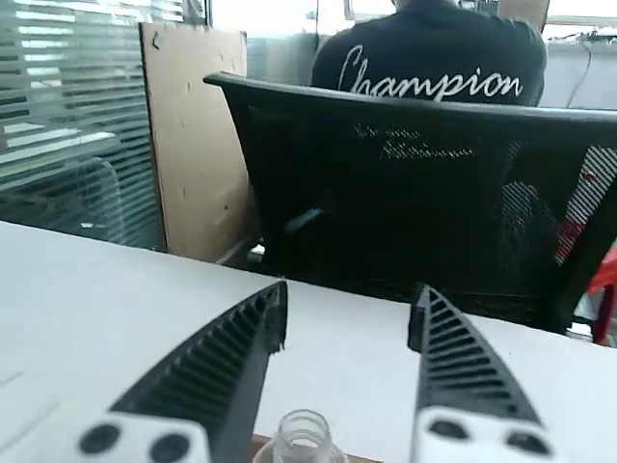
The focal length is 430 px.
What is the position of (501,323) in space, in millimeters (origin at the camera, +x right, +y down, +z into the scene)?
(160, 80, 379)

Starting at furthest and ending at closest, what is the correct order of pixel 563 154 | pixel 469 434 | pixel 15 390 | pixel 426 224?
pixel 426 224
pixel 563 154
pixel 15 390
pixel 469 434

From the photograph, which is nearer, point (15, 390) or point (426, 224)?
point (15, 390)

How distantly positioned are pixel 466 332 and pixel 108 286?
1.274ft

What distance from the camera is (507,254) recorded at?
490 millimetres

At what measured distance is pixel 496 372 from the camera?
8.9cm

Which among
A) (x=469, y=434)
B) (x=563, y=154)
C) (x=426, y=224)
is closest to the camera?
(x=469, y=434)

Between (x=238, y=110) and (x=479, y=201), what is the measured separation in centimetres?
27.8

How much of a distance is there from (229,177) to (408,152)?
89.9 centimetres

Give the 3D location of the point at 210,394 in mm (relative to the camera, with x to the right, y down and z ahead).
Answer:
(-22, 33, 88)

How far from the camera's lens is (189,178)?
1110 mm

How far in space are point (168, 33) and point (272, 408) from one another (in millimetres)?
907

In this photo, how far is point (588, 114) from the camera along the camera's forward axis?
1.141ft

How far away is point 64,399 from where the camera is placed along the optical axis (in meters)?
0.290

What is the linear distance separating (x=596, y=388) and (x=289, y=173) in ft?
1.197

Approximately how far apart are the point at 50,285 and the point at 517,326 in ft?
1.397

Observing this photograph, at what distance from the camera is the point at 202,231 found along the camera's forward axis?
1.197m

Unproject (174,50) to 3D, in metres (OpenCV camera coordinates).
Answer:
(-0.319, -0.406, 0.978)

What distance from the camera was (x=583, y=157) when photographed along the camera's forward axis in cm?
38.3

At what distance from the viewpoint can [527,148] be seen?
0.381m

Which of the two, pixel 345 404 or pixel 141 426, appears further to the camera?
pixel 345 404

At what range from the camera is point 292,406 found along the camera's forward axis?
29.2 cm

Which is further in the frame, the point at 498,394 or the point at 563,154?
the point at 563,154
